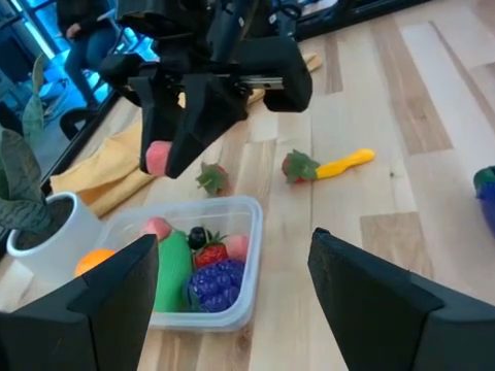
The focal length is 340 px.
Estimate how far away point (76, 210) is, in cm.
36.7
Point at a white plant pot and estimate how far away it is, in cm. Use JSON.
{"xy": [51, 259], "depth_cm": 35.2}
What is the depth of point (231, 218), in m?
0.32
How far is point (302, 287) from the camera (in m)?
0.28
